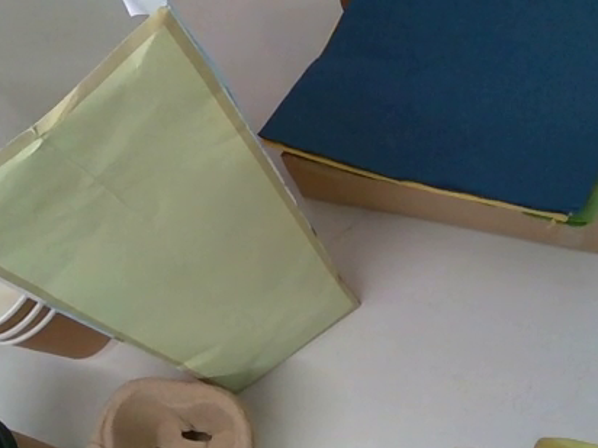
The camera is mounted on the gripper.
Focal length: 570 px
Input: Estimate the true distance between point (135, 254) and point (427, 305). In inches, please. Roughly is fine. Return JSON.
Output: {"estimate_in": 9}
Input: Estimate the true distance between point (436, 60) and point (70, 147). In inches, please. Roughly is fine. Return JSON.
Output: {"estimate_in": 11}
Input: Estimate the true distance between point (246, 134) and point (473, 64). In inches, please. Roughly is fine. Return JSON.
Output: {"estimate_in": 9}
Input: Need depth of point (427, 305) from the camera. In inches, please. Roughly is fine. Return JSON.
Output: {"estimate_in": 15}
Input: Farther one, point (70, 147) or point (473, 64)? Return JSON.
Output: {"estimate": "point (473, 64)"}
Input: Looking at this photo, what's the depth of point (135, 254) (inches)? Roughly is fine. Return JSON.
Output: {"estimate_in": 9}
